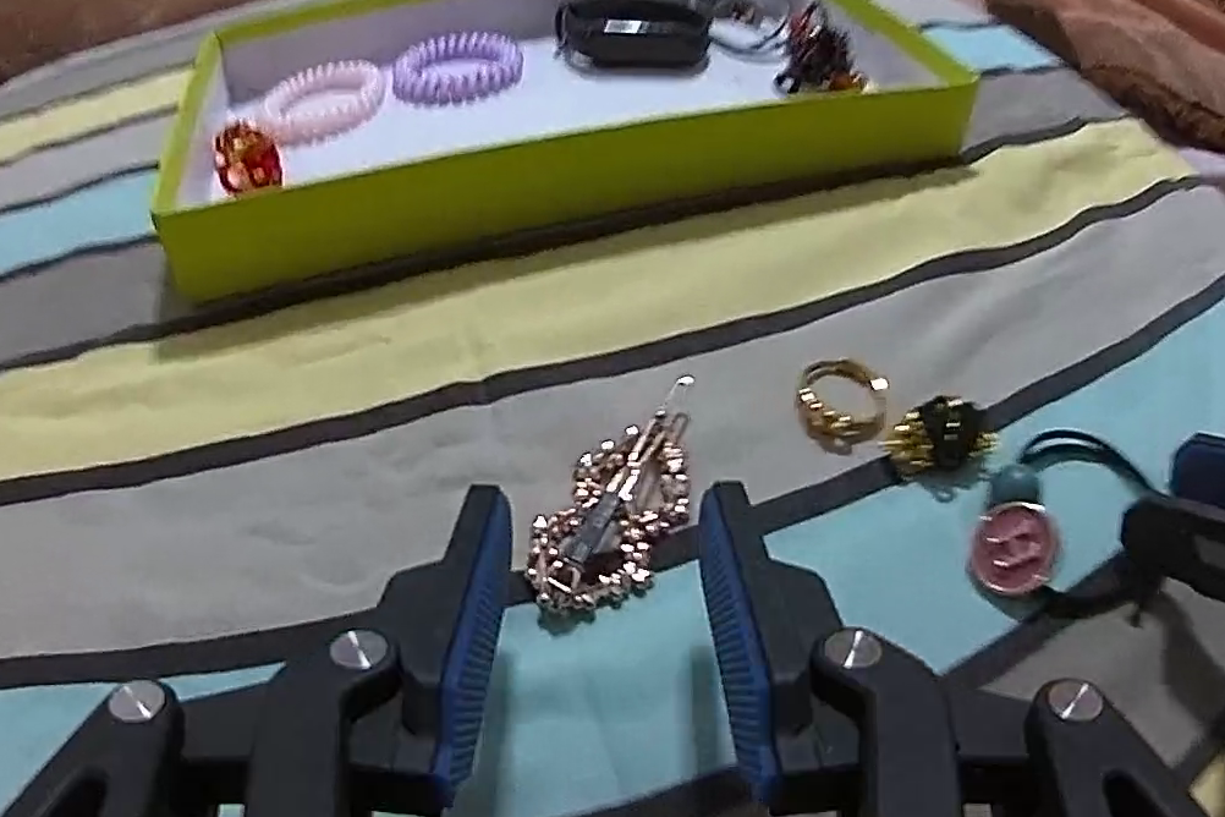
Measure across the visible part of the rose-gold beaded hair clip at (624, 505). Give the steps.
Actual size: about 2.5 cm
Edges: (573, 468), (665, 535)
Size in the image = sqrt((665 - 573)^2 + (535 - 468)^2) = 114 px
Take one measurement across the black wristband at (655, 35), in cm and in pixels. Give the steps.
Actual size: about 6.5 cm
Edges: (554, 31), (710, 38)
Size in the image = sqrt((710 - 554)^2 + (38 - 31)^2) = 156 px
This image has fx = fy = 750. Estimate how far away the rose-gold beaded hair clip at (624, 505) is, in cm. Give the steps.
Distance from the camera = focal length * actual size / size in the image = 750 * 2.5 / 114 = 16.4 cm
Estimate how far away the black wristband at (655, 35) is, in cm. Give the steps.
Distance from the camera = focal length * actual size / size in the image = 750 * 6.5 / 156 = 31.2 cm
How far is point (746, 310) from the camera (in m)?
0.199
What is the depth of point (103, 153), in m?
0.269
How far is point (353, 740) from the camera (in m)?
0.068
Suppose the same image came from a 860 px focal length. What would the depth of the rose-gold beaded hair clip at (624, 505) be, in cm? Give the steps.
Distance from the camera = focal length * actual size / size in the image = 860 * 2.5 / 114 = 18.9 cm
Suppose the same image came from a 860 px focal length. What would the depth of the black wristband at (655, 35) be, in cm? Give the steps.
Distance from the camera = focal length * actual size / size in the image = 860 * 6.5 / 156 = 35.8 cm
